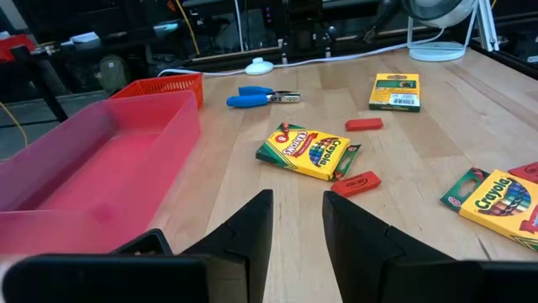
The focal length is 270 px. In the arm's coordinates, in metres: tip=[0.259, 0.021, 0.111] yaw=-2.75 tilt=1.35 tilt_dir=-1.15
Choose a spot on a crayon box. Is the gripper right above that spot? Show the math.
Crayon box: pixel (499, 205)
Spot straight below the gripper: below the image
Gap right in the image ≈ 0.174 m
Gap up in the image ≈ 0.094 m
Image right, in the arm's axes = (cos(yaw), sin(yaw)) = (cos(-2.75), sin(-2.75)) = (-0.924, -0.382)
Image up, in the arm's axes = (-sin(yaw), cos(yaw)) = (0.382, -0.924)
Move = gap right × image right + gap up × image up = 0.174 × (-0.924, -0.382) + 0.094 × (0.382, -0.924) = (-0.125, -0.153) m
New position = tip + move = (0.259, 0.021) + (-0.125, -0.153) = (0.134, -0.132) m
Length of the move = √((-0.125)² + (-0.153)²) = 0.198 m
Lined up (within 0.02 m)? 0.198 ≥ 0.02, so no
